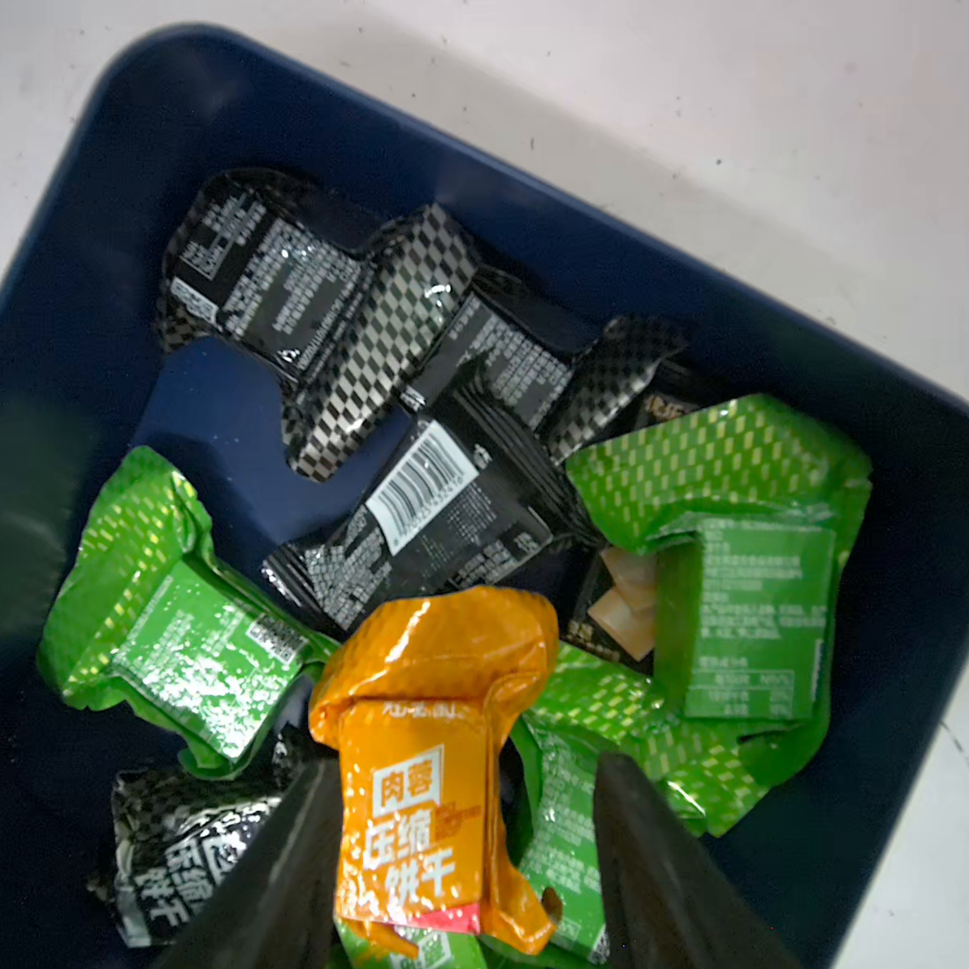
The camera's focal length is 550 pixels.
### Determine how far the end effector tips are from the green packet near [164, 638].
The fingertips are 88 millimeters from the green packet near [164, 638].

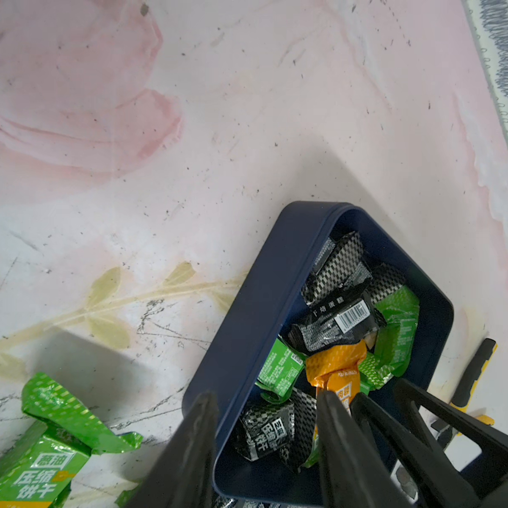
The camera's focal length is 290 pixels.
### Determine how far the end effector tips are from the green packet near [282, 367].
The fingertips are 133 millimeters from the green packet near [282, 367].

